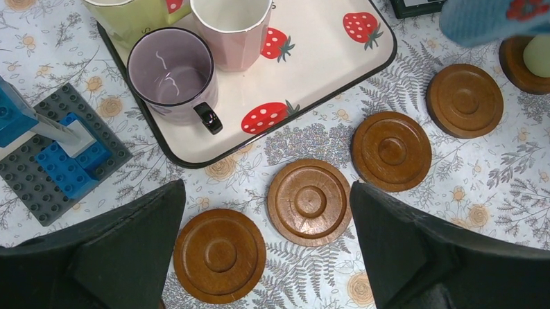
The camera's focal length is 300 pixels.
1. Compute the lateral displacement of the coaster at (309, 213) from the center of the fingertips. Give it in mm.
50 mm right
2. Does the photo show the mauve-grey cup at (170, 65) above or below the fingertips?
above
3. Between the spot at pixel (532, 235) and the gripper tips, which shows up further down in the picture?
the spot at pixel (532, 235)
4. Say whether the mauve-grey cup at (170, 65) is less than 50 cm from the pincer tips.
yep
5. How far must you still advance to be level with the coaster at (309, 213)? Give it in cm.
10 cm
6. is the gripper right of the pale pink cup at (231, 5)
yep
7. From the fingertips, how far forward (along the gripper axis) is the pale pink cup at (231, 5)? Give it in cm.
27 cm
